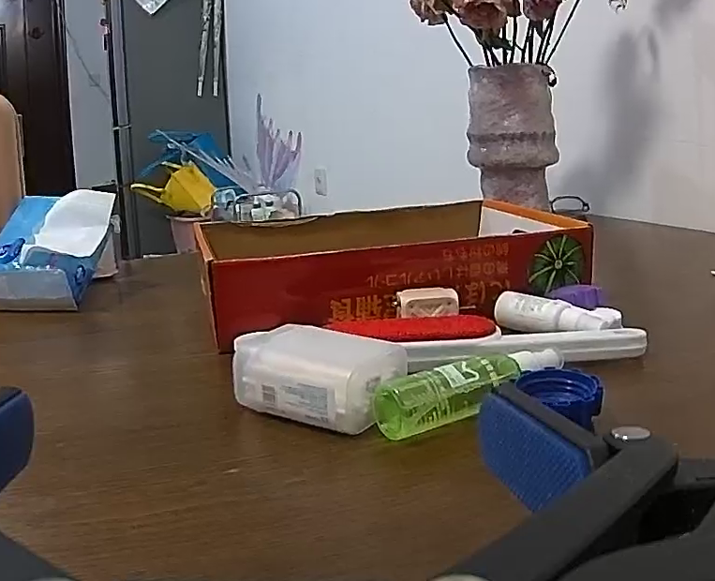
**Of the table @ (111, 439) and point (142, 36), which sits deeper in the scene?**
Point (142, 36)

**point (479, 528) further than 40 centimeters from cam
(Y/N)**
N

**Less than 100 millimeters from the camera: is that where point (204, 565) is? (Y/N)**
N

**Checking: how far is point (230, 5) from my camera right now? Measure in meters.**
3.04 meters

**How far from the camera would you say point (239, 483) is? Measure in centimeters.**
33 centimeters

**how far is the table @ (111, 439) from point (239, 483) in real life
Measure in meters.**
0.09 meters

